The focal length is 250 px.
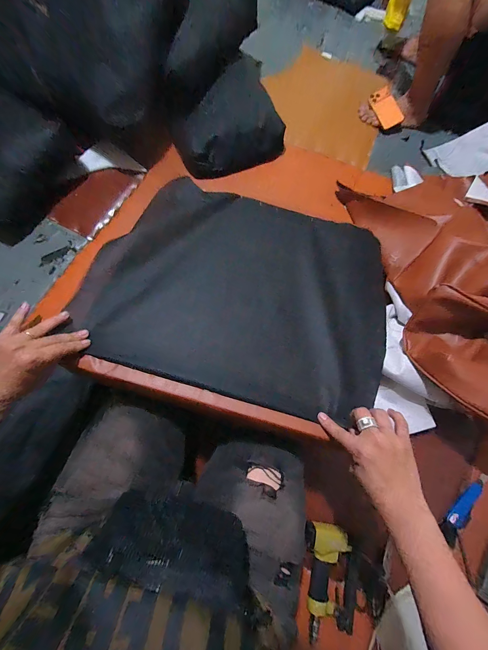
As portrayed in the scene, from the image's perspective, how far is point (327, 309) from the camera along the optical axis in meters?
0.521

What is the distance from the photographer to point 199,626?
21.7cm

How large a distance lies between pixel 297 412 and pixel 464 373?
18.13 inches

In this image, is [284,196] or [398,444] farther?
[284,196]

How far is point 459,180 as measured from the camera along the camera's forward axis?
0.825m

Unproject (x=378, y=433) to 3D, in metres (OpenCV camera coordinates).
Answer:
(0.195, 0.158, 0.368)

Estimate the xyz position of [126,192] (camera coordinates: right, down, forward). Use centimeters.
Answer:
(-39.0, -43.8, 83.9)

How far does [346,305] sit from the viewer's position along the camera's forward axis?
540 millimetres

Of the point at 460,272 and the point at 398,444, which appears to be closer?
the point at 398,444

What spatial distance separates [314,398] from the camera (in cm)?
44.2

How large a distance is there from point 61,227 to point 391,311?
40.51 inches

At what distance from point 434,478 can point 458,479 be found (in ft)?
0.173

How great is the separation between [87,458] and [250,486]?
11.33 inches

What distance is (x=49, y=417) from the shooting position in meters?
0.554

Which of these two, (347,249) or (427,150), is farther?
(427,150)

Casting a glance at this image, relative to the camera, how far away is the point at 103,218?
814mm

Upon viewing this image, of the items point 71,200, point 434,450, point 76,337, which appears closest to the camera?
point 76,337

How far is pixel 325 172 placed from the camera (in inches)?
34.75

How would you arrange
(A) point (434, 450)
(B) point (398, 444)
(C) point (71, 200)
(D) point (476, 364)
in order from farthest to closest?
(C) point (71, 200) → (A) point (434, 450) → (D) point (476, 364) → (B) point (398, 444)

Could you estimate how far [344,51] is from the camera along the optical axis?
3.396 ft

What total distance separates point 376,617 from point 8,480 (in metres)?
0.834

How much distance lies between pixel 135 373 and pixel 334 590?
0.661 m

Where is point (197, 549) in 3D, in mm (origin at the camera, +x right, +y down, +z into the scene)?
(-52, 254, 286)
